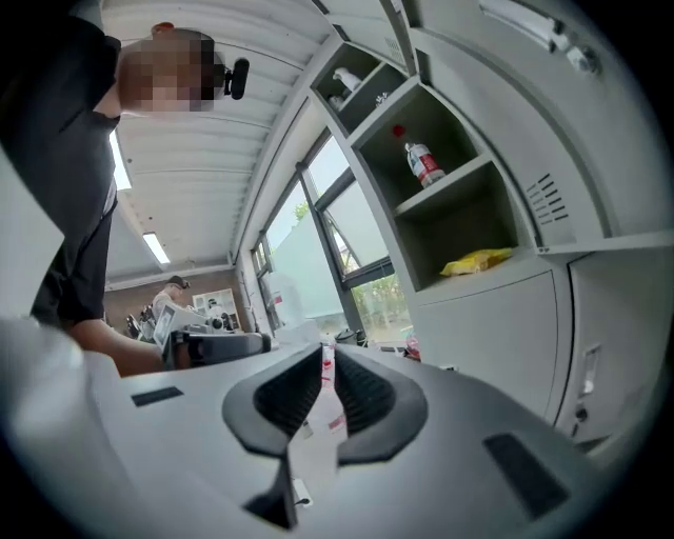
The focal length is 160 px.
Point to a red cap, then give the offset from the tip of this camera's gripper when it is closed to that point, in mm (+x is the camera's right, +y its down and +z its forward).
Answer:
(399, 132), offset (210, -455, 252)

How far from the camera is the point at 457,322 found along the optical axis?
0.257m

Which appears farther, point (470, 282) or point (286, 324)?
point (286, 324)

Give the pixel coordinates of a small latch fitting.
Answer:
(585,384)

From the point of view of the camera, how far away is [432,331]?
0.976 ft

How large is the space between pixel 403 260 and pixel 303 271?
6.135ft

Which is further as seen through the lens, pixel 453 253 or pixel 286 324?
pixel 286 324

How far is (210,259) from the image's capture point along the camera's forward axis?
375.8 cm

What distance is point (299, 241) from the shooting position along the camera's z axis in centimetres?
211.0

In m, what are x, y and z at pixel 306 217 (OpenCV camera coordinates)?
(-0.283, -0.645, 1.907)

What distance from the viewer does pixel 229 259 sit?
4.031m

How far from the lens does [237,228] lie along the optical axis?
3.048 metres

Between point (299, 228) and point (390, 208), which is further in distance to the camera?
point (299, 228)

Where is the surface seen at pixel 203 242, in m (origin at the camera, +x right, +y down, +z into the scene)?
(-2.836, -0.608, 3.029)

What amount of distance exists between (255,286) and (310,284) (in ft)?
7.100

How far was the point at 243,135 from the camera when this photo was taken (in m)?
1.358

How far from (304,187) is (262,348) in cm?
187.1

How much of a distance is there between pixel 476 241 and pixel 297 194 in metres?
2.049

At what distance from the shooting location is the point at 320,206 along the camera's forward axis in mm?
1582
